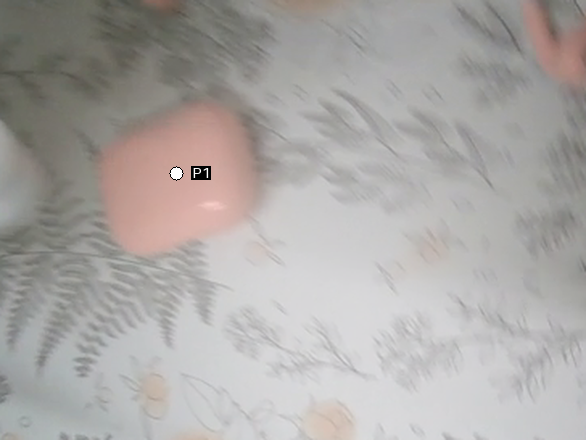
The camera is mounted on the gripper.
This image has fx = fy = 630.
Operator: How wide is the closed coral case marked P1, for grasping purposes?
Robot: 2.2 inches
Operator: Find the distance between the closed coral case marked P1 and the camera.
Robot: 8.3 inches
